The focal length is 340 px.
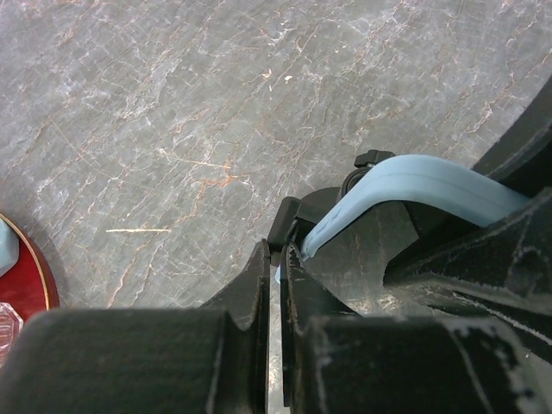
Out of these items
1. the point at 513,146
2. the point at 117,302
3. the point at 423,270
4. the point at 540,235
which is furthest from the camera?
the point at 117,302

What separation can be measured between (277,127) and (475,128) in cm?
20.7

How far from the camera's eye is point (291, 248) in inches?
5.20

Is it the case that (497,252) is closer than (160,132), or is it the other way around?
(497,252)

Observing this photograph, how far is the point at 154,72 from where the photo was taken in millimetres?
393

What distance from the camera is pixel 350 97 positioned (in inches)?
14.45

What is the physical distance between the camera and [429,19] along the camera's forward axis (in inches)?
15.16

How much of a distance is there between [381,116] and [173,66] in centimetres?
24.5

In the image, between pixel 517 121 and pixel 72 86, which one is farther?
pixel 72 86

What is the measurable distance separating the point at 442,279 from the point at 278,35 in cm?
38.2

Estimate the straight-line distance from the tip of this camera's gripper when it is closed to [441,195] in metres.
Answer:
0.089

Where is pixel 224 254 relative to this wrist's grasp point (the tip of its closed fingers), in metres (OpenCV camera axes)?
(-0.054, 0.027, 0.184)

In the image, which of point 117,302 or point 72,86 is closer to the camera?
point 117,302

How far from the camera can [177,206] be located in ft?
1.148

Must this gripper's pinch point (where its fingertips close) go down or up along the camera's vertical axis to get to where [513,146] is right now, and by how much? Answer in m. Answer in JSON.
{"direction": "up", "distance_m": 0.032}

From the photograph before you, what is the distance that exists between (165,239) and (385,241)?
21.7 centimetres

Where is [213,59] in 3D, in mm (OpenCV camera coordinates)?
(-79, -174, 392)

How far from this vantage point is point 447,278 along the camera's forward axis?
0.081m

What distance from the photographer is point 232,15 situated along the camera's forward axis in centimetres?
40.6

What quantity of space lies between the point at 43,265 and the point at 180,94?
22.7cm

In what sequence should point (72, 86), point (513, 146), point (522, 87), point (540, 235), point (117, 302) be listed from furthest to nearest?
point (72, 86) > point (522, 87) > point (117, 302) > point (513, 146) > point (540, 235)

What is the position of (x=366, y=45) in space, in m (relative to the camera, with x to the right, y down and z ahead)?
(0.098, -0.185, 0.382)

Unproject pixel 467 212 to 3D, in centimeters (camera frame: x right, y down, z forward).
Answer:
(4.0, 0.1, 7.2)

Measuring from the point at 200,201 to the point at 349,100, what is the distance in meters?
0.193

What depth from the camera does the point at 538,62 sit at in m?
0.362

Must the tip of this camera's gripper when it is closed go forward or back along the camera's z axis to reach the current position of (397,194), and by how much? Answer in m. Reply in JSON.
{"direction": "back", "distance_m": 0.075}

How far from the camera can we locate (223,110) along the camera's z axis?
0.374 metres
